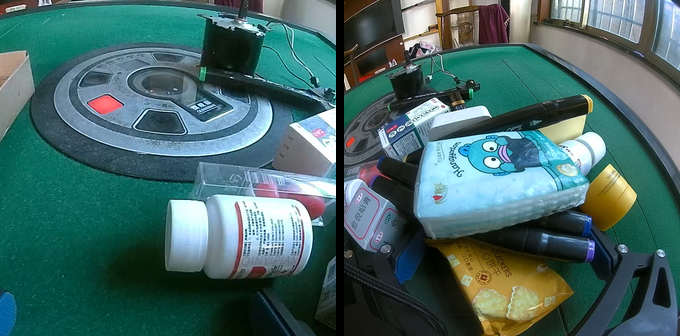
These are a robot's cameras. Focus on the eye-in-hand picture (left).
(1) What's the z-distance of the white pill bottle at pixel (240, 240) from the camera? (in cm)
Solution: 9.4 cm
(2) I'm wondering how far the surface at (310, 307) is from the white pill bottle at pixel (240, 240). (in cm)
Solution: 6.1 cm
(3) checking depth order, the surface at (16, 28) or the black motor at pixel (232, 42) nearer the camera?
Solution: the black motor at pixel (232, 42)
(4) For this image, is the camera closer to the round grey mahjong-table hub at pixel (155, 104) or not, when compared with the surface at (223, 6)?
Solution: yes
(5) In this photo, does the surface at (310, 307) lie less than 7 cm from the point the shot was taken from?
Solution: no
